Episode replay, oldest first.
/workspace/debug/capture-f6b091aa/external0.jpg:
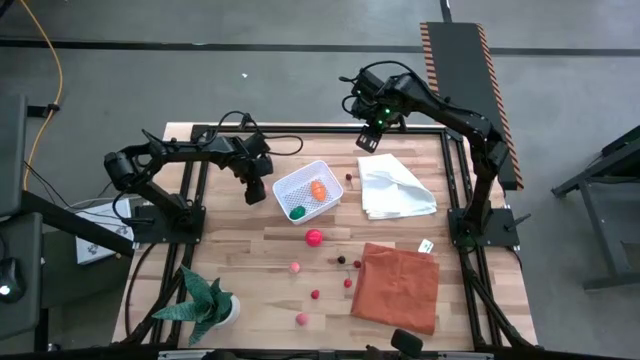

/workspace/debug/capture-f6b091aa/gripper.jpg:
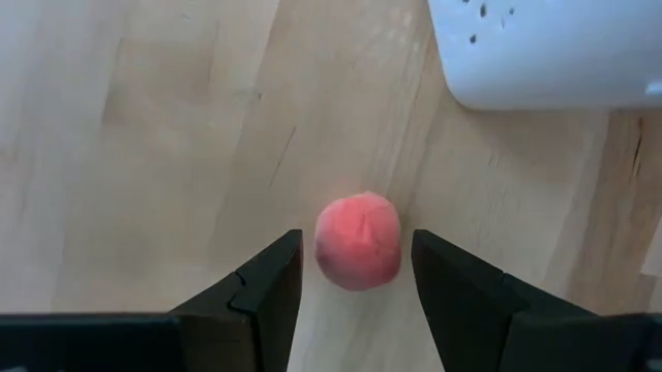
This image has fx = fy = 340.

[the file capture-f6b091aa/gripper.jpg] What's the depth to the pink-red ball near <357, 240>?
10.8 cm.
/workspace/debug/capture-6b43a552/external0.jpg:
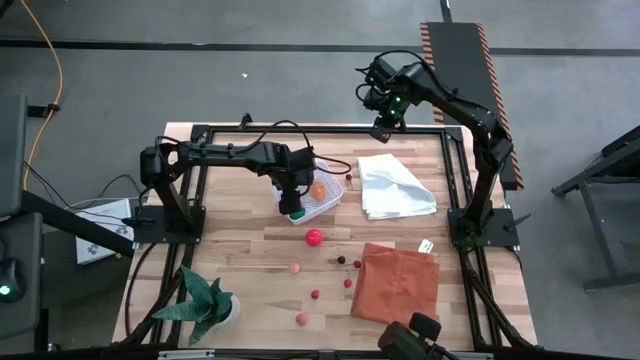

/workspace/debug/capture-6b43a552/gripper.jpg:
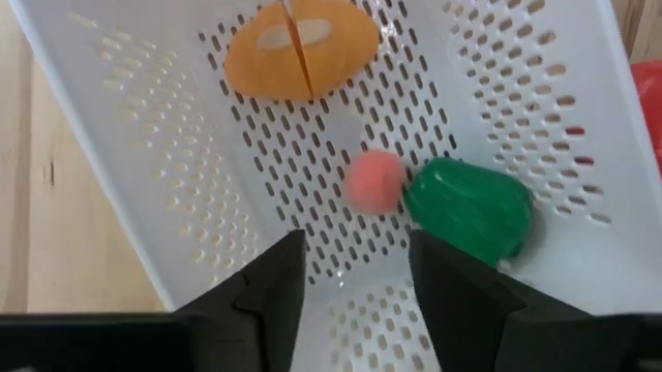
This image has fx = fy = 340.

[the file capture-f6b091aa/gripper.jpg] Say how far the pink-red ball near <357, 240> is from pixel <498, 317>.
5.2 cm.
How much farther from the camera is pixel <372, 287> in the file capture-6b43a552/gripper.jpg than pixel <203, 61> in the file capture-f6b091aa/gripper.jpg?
7.5 cm.
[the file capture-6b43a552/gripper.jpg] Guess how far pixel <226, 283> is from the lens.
6.9 cm.
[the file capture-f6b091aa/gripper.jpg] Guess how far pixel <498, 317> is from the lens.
6.1 cm.
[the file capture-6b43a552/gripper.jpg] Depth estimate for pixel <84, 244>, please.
18.9 cm.
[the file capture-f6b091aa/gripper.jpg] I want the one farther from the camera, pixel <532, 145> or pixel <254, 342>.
Pixel <532, 145>.
